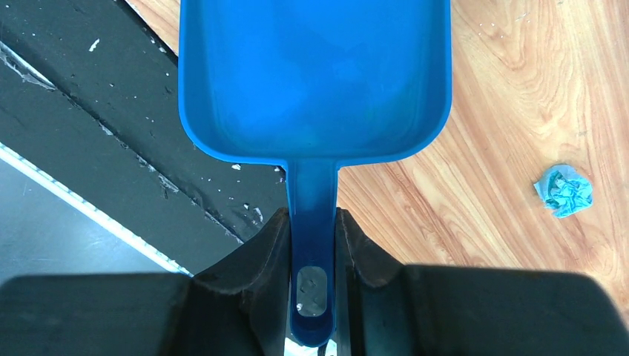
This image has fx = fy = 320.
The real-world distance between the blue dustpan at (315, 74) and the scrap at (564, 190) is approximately 0.21 meters.
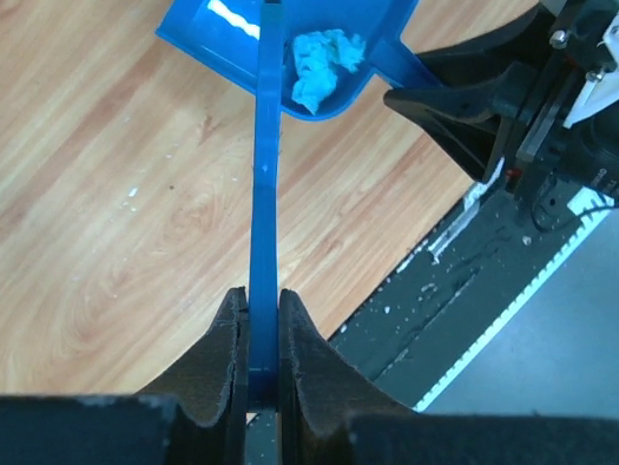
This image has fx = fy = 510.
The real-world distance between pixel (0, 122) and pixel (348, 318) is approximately 0.32 meters.
